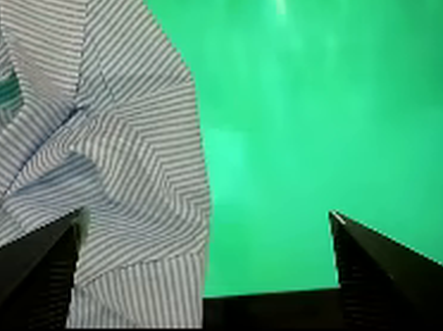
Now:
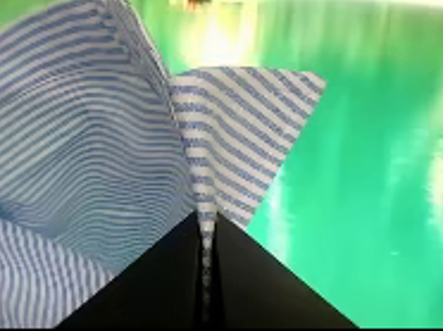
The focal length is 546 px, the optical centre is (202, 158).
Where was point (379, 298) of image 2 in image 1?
[235, 72]
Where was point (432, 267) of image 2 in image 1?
[276, 32]
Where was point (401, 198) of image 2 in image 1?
out of view
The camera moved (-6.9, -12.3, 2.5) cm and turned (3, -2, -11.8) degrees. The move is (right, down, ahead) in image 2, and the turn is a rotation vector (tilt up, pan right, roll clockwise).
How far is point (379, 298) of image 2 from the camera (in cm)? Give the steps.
Match in image 1: (235, 72)
Lens distortion: small
Without the rotation = (235, 72) rotated by (-3, 2, 11.8) degrees = (268, 111)
Shift in y = 111 - 298 = -187 px
Pixels from centre = 111 - 158 = -47 px
Depth = (focal length × move down - pixels from centre × move ahead) / shift = (546 × (-12.3) - (-47) × 2.5) / (-187) = (-6715.8 - (-117.5)) / (-187) = -6598.3 / (-187) = 35.3 cm
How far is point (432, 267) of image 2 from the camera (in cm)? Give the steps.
Match in image 1: (276, 32)
Lens distortion: small
Without the rotation = (276, 32) rotated by (-3, 2, 11.8) degrees = (316, 81)
Shift in y = 81 - 267 = -186 px
Pixels from centre = 81 - 158 = -77 px
Depth = (focal length × move down - pixels from centre × move ahead) / shift = (546 × (-12.3) - (-77) × 2.5) / (-186) = (-6715.8 - (-192.5)) / (-186) = -6523.3 / (-186) = 35.1 cm
